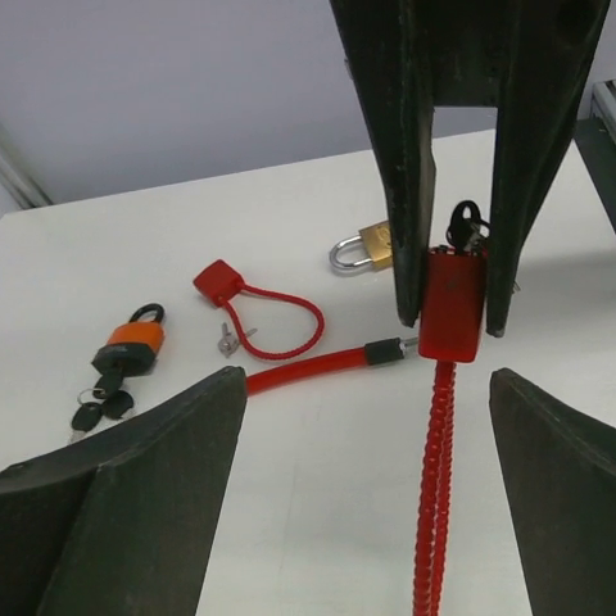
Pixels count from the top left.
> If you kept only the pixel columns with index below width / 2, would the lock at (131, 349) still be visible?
yes
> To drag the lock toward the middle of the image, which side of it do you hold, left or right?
right
